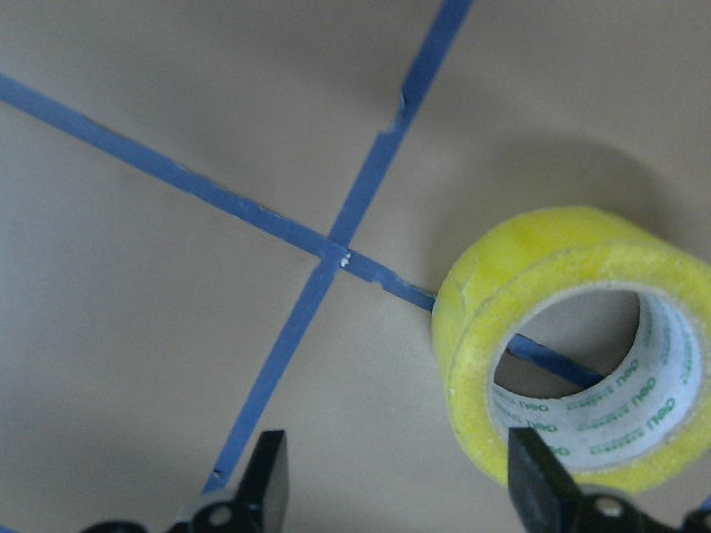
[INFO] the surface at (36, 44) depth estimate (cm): 19.0
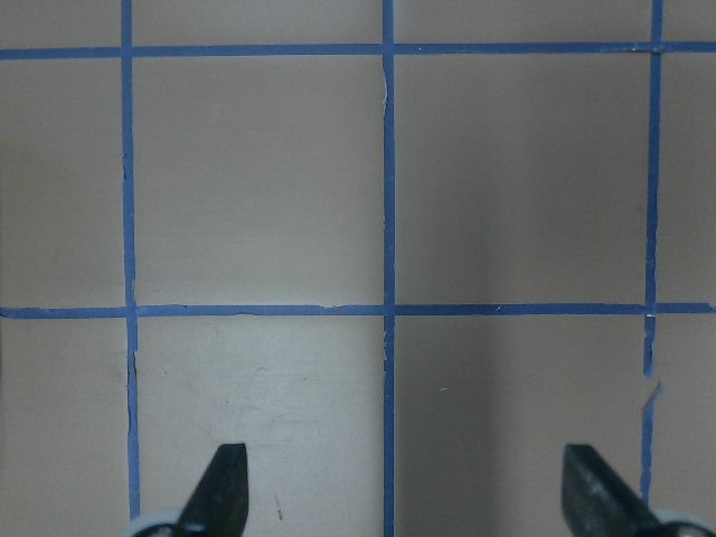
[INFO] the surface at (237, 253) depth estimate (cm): 46.9
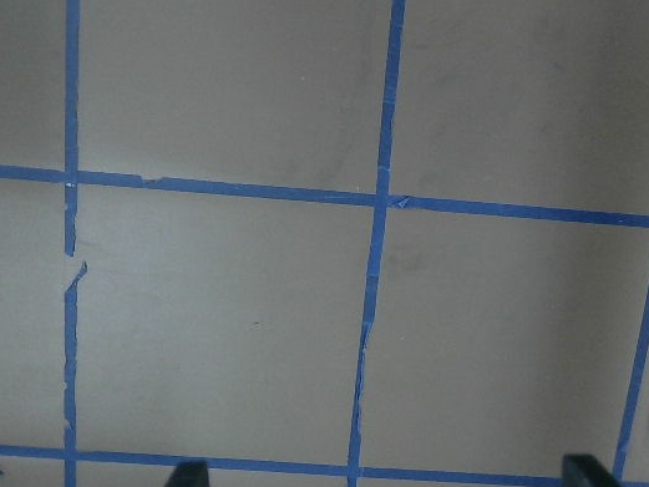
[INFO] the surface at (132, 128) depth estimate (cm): 45.1
